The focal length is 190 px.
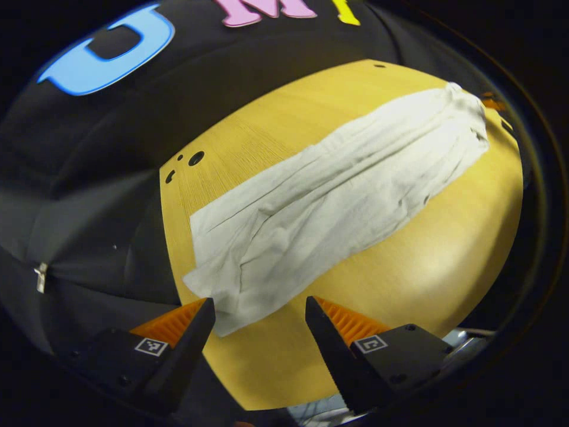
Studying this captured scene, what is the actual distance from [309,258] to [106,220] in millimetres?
566

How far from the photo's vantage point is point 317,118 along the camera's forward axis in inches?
15.24

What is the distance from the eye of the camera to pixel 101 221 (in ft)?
1.17

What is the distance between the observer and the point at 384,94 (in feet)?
1.26

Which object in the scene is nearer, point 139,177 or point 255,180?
point 255,180

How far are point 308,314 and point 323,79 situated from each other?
0.77 metres

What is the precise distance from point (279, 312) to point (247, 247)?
103mm

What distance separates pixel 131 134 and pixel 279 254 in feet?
1.71

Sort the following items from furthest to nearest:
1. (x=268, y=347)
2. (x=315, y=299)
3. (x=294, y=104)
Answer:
(x=294, y=104) > (x=268, y=347) > (x=315, y=299)

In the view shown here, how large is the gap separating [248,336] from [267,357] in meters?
0.04

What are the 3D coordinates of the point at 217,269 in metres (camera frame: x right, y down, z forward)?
(-0.090, 0.088, 0.237)

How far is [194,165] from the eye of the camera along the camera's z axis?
43.4 cm

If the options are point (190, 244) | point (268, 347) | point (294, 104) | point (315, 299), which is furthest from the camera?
point (294, 104)

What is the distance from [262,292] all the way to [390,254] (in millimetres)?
157

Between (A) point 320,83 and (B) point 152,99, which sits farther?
(A) point 320,83

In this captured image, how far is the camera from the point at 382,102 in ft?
1.18

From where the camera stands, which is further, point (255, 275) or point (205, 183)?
point (205, 183)

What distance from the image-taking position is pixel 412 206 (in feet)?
0.65

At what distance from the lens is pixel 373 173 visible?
235 mm

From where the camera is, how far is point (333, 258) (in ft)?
0.67

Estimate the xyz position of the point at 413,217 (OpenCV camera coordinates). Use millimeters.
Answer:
(161, 5, 196)

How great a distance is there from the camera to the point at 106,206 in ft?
1.21

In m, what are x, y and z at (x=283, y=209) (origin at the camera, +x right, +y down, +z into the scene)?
(-0.001, -0.007, 0.258)
